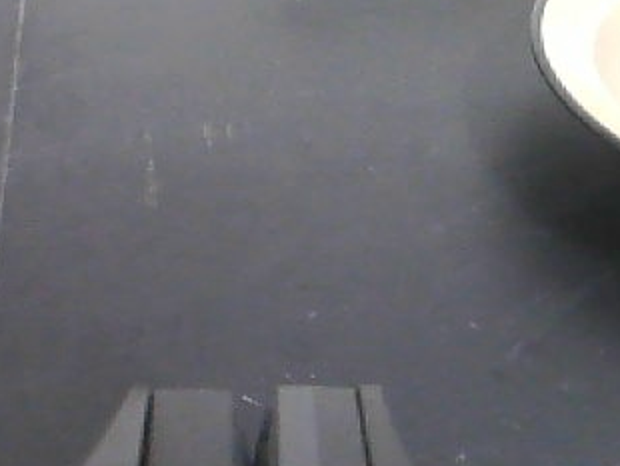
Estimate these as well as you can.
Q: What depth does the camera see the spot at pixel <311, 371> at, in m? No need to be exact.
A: 0.38 m
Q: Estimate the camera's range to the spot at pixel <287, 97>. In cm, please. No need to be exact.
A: 51 cm
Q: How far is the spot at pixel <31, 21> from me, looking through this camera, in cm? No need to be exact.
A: 55 cm
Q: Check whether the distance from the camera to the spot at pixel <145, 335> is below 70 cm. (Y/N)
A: Y
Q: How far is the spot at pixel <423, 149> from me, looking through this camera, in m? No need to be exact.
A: 0.48 m
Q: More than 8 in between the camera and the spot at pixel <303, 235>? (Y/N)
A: Y
